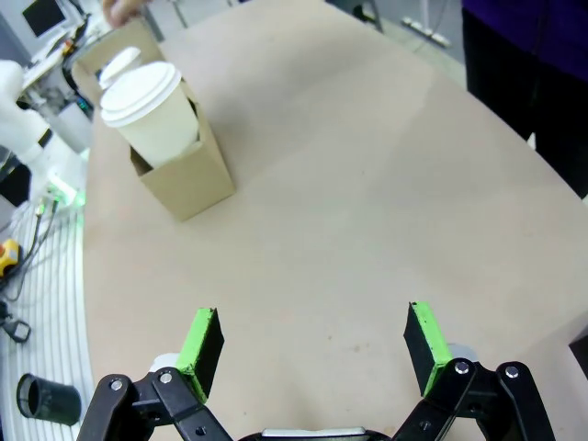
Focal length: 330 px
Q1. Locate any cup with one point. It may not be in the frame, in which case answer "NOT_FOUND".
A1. <152, 110>

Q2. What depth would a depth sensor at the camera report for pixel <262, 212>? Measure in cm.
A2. 38.2cm

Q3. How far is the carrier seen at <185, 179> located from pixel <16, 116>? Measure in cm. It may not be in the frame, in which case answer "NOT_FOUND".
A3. 54.7cm

